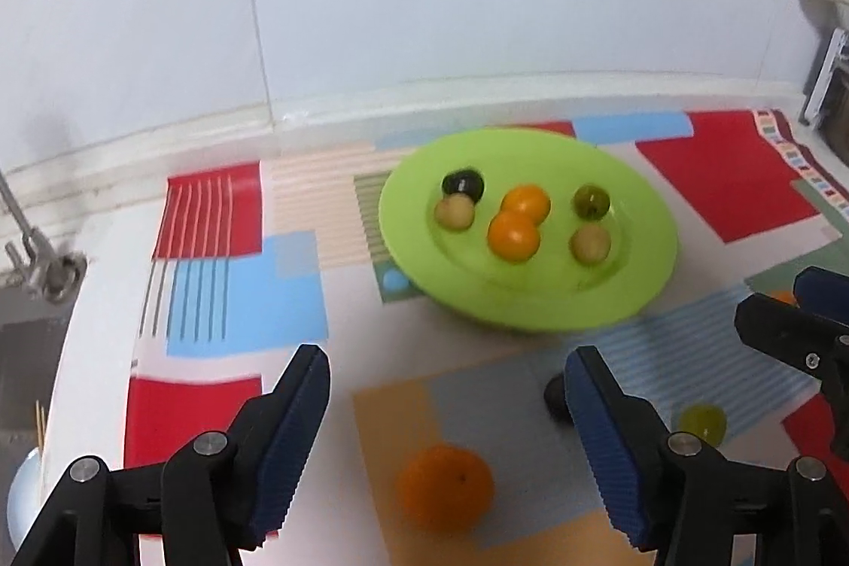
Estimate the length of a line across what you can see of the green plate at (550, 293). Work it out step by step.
True span ≈ 21.5 cm
Edges: (380, 200), (675, 259)
Span in pixels = √((675 − 380)² + (259 − 200)²) = 301 px
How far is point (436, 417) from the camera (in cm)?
23.1
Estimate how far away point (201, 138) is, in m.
0.35
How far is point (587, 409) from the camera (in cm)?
9.6
